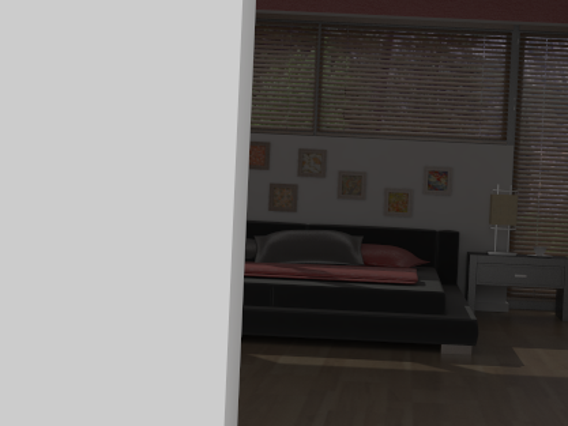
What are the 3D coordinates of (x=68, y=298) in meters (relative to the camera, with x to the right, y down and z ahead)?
(-0.42, 0.17, 2.44)

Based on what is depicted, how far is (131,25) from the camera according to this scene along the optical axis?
242cm

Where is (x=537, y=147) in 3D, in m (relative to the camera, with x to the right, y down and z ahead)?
(1.88, -0.48, 8.83)

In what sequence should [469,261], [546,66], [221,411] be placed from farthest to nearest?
[546,66], [469,261], [221,411]

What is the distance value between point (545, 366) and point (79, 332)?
3.85 meters

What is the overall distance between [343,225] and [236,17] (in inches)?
244

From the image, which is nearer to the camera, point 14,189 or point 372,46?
point 14,189

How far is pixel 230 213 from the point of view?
7.91 ft

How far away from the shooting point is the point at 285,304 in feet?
21.1

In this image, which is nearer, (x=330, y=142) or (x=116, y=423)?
(x=116, y=423)

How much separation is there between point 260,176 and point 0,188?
20.7ft

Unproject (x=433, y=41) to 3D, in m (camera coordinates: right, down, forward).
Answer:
(1.11, -1.27, 8.86)

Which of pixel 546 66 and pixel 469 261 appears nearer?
pixel 469 261

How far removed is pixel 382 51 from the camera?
893 cm

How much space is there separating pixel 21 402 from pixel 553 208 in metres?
6.90

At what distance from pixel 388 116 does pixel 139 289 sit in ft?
22.0

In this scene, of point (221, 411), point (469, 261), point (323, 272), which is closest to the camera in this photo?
point (221, 411)

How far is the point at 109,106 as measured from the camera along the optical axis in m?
2.43

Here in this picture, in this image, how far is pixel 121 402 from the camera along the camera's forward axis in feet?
8.00

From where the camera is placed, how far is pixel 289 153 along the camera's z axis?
8723 mm

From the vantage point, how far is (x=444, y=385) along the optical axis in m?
5.17

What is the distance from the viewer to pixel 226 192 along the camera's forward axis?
2.41 m

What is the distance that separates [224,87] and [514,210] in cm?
611
